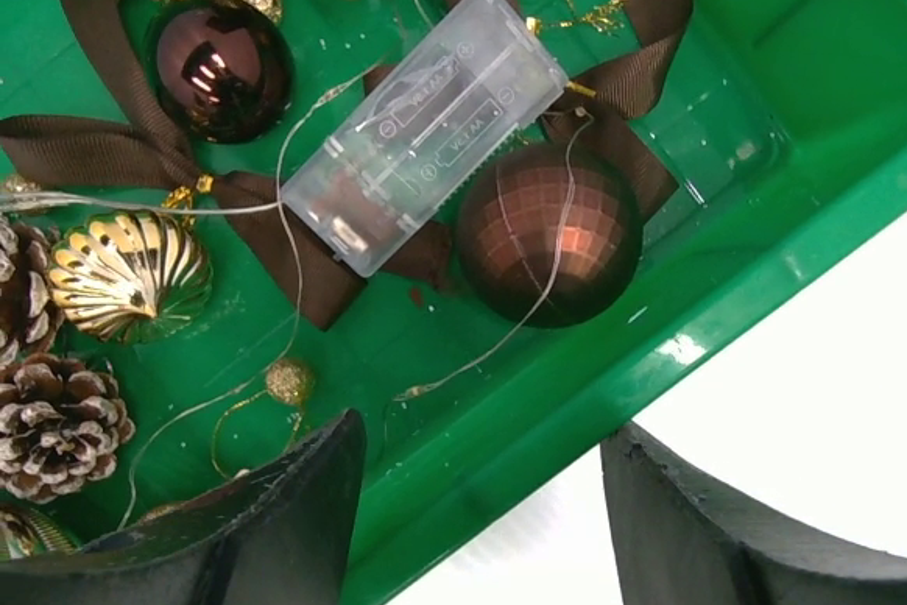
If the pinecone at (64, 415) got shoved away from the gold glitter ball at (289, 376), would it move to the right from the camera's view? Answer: No
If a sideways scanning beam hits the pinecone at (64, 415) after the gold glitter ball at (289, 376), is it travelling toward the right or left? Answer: Left
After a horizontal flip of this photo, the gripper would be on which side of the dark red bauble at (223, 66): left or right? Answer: Left
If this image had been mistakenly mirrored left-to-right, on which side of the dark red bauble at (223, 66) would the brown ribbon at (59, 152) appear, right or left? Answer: Right
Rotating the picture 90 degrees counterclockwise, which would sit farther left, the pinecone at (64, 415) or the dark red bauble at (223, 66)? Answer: The dark red bauble
